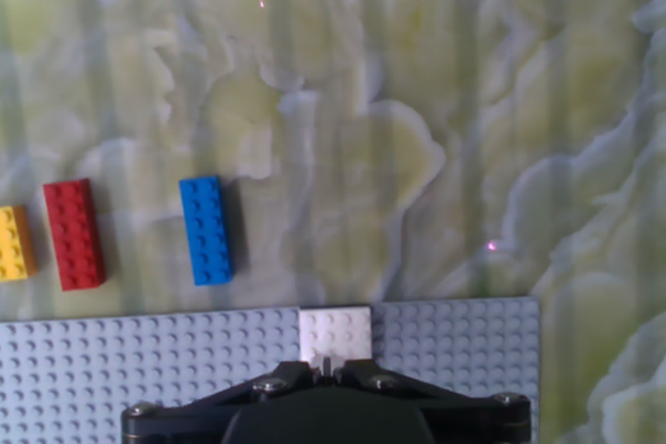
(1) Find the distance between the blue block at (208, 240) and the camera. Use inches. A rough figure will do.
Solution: It's roughly 10 inches from the lens.
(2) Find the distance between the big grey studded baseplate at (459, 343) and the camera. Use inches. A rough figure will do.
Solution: It's roughly 11 inches from the lens.
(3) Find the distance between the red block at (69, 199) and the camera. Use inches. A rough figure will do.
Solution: It's roughly 10 inches from the lens.
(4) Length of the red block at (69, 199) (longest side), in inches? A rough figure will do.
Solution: Approximately 2 inches.
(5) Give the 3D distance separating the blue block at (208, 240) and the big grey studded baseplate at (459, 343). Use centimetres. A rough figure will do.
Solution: About 13 centimetres.
